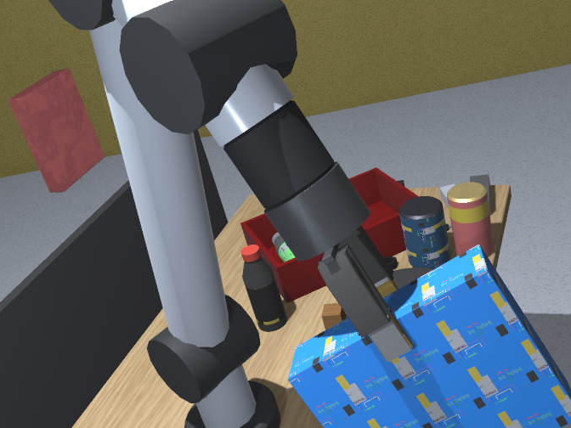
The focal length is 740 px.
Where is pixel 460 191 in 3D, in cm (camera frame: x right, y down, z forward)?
(29.3, -3.8, 122.7)

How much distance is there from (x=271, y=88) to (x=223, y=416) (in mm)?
540

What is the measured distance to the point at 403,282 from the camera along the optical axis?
1238 mm

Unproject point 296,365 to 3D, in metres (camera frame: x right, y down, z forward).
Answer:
(0.010, 0.139, 0.675)

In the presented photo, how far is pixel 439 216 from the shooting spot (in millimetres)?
1222

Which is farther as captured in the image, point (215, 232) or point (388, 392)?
point (215, 232)

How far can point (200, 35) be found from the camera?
1.848 ft

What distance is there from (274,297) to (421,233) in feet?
0.88

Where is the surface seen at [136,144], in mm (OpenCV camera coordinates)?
(-150, -70, 747)

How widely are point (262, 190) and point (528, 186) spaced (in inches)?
86.37

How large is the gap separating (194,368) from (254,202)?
2.536ft

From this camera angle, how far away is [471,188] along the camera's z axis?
122.5 cm

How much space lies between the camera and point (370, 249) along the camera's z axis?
0.68 m

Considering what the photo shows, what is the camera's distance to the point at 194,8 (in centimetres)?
57.8

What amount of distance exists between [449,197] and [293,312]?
0.33 meters

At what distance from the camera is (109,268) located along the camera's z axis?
1.37 metres

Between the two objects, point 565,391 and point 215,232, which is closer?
point 565,391

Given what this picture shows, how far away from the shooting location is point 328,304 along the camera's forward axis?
1199 millimetres

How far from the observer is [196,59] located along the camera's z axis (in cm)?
55.7

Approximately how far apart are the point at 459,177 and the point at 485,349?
7.362 feet
